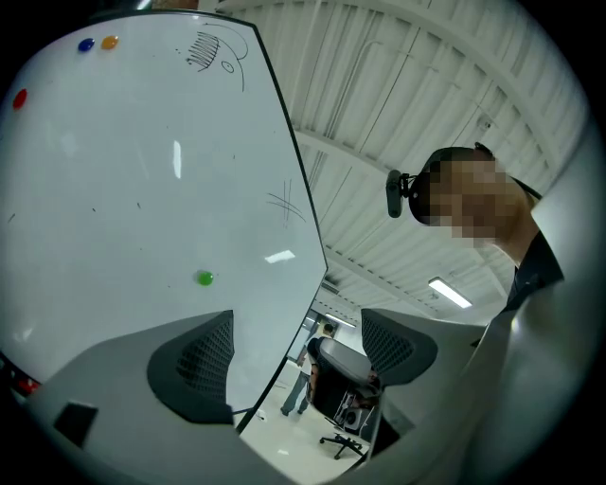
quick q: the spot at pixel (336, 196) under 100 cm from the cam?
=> No
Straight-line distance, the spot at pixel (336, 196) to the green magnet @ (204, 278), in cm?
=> The Euclidean distance from the spot at pixel (336, 196) to the green magnet @ (204, 278) measures 187 cm.
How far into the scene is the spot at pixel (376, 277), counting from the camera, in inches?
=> The range from the camera to the spot at pixel (376, 277) is 101 in.
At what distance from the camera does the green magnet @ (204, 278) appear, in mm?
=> The camera sees the green magnet @ (204, 278) at a depth of 252 mm.
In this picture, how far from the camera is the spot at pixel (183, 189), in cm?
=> Relative to the camera, the spot at pixel (183, 189) sits at a depth of 20 cm.
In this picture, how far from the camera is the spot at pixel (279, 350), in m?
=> The distance between the lens and the spot at pixel (279, 350) is 0.52 m.
